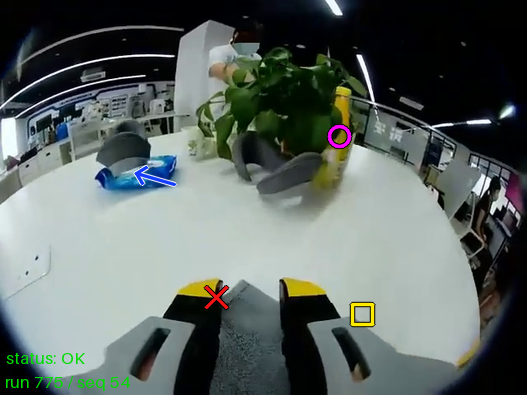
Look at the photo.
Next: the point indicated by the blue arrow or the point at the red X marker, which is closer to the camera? The point at the red X marker is nearer the lens.
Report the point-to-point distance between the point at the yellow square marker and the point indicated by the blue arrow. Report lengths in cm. It's about 36.9 centimetres.
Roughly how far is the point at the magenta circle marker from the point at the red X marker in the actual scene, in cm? Somewhere around 30.8 centimetres.
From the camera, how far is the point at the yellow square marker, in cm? 11.2 centimetres, roughly.
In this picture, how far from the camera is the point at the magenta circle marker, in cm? The depth is 27.6 centimetres.
